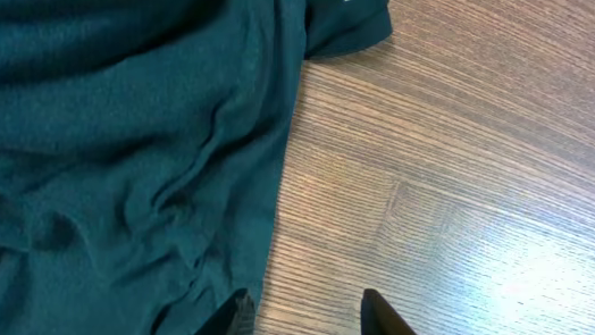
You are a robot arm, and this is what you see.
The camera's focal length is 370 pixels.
In this image, the depth of the spot at pixel x=552, y=38 is roughly 22.1 centimeters.
The spot at pixel x=267, y=33 sits 15.4 centimeters from the camera.
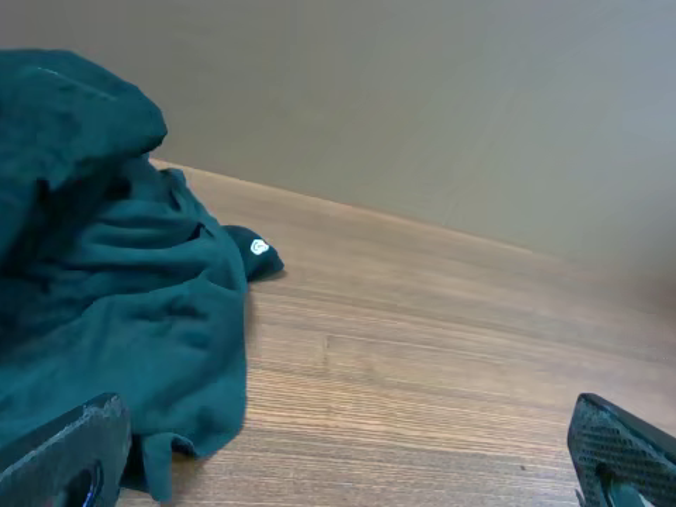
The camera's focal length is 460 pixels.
In this image, the depth of the spot at pixel x=241, y=375 is roughly 31.5 centimeters.
The spot at pixel x=11, y=455 sits 6.8 centimeters from the camera.
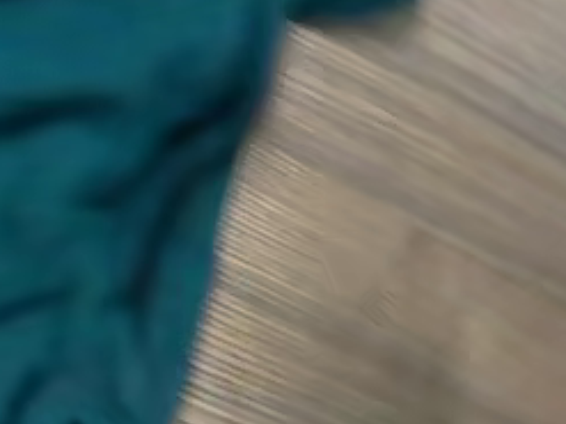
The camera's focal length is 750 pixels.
In this image, the depth of the spot at pixel x=289, y=360 is roughly 25.5 centimeters.
The spot at pixel x=5, y=365 sits 20.3 centimeters from the camera.
